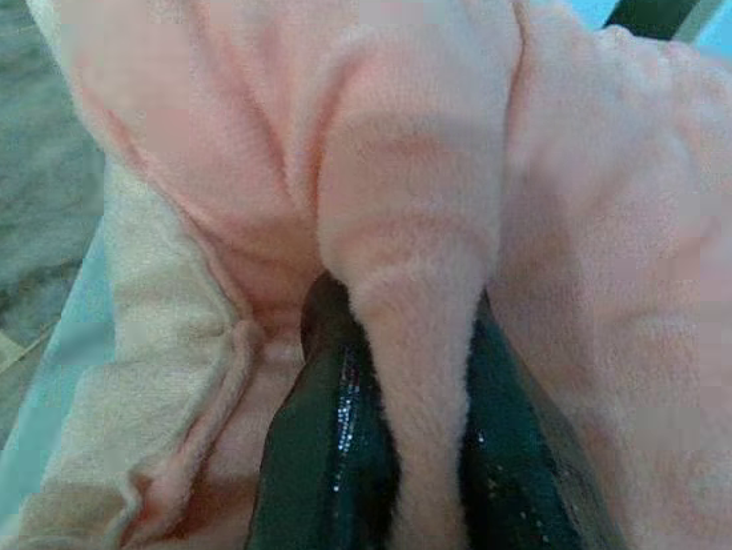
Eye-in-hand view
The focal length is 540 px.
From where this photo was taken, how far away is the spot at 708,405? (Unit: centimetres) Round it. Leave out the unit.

9

